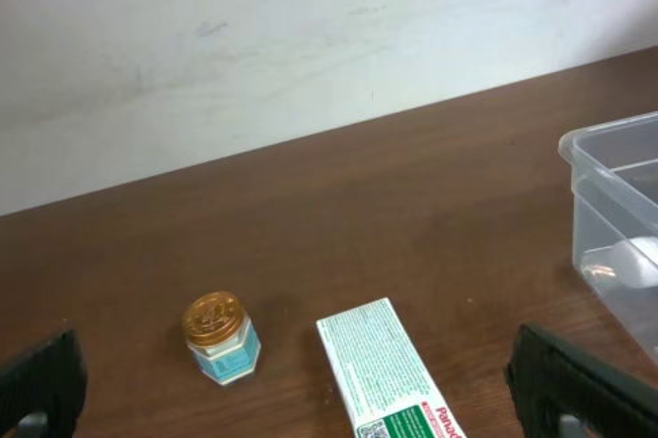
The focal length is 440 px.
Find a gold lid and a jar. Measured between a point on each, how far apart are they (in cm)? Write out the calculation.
Gold lid: pixel (213, 316), depth ≈ 28.3 cm
Jar: pixel (223, 342), depth ≈ 27.6 cm
Gap in the image plane ≈ 1.6 cm
Depth gap = 28.3 - 27.6 = 0.7 cm
Straight-line distance = sqrt(gap in the image plane^2 + depth gap^2) = sqrt(1.6^2 + 0.7^2) = 1.7 cm
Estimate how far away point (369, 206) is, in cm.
43.9
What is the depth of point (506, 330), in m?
0.282
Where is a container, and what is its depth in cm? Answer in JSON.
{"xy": [650, 160], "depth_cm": 27.9}
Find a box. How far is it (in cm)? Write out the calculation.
Pixel: (398, 408)
Edge pixels: (343, 395), (423, 367)
Size in the image = sqrt((423 - 343)^2 + (395 - 367)^2) = 85 px
Actual size ≈ 4.6 cm
Depth = focal length * actual size / size in the image = 440 * 4.6 / 85 = 23.8 cm
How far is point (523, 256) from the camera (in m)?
0.333
